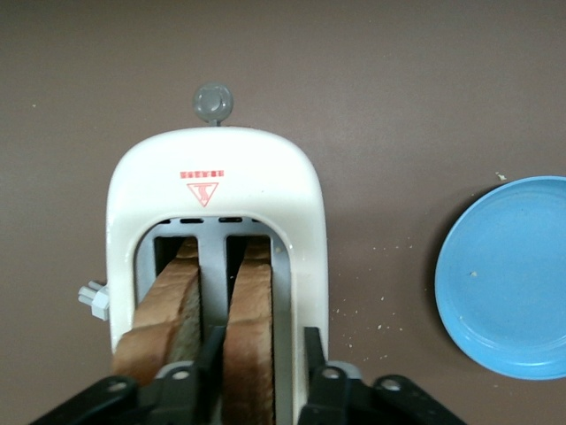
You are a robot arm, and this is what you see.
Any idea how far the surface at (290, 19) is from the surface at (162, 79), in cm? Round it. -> Around 14 centimetres.
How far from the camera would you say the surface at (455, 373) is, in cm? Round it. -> About 36 centimetres from the camera.
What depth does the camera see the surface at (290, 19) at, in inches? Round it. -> About 13 inches.
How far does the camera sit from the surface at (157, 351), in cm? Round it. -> It's about 13 centimetres away.
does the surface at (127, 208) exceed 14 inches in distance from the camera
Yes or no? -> No.
